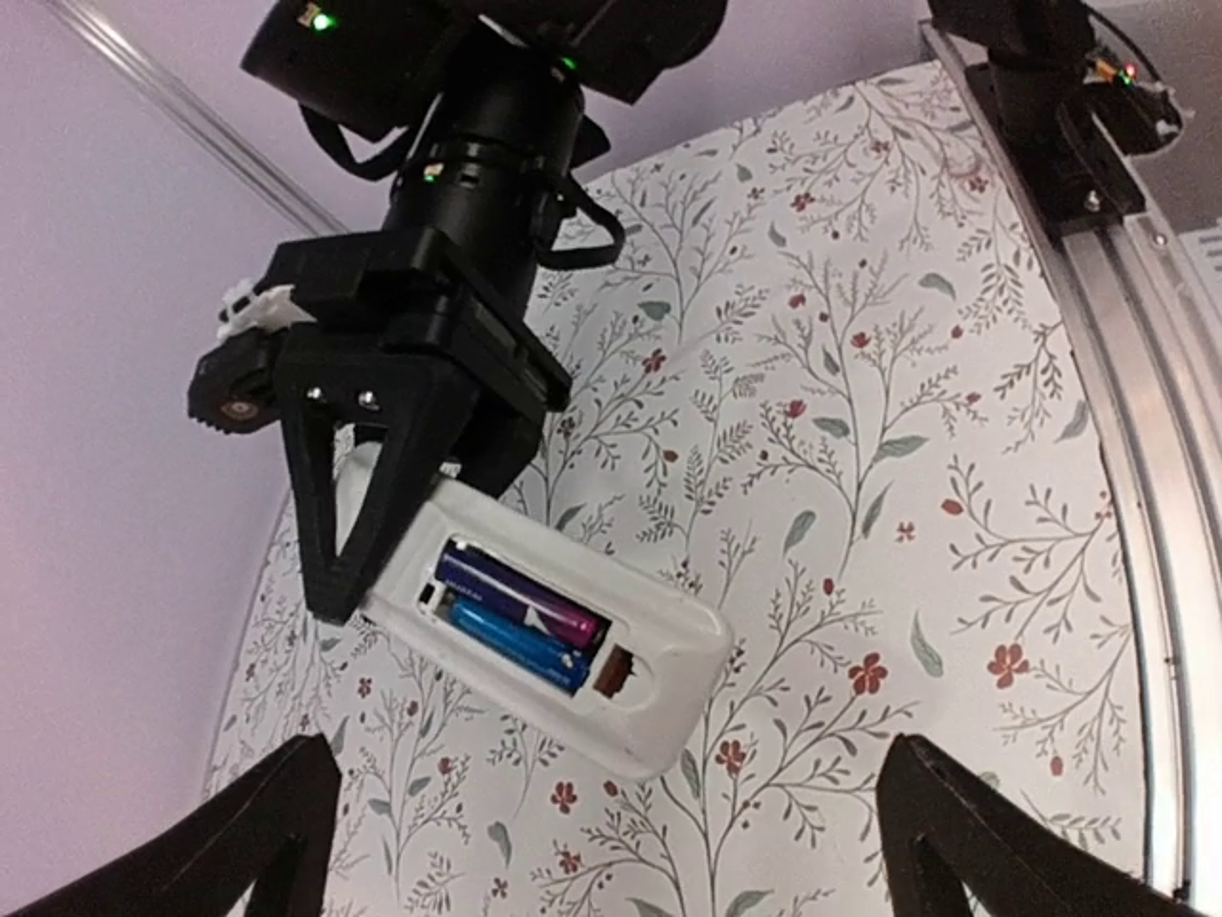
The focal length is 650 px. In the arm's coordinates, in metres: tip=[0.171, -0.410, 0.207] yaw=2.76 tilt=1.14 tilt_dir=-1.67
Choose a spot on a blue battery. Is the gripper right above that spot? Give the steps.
Blue battery: pixel (527, 648)
Where the gripper would land: (853, 817)
Error right in the image ~ -0.043 m
Error up in the image ~ 0.040 m
Image right, in the arm's axes = (cos(yaw), sin(yaw)) = (cos(2.76), sin(2.76)) = (-0.928, 0.372)
Image up, in the arm's axes = (-sin(yaw), cos(yaw)) = (-0.372, -0.928)
Move = error right * image right + error up * image up = -0.043 * (-0.928, 0.372) + 0.040 * (-0.372, -0.928) = (0.025, -0.053) m
Goal = tip + move = (0.171, -0.410) + (0.025, -0.053) = (0.196, -0.463) m
Length of the move = sqrt(0.025**2 + (-0.053)**2) = 0.059 m
Lined up (within 0.02 m)? 0.059 >= 0.02, so no
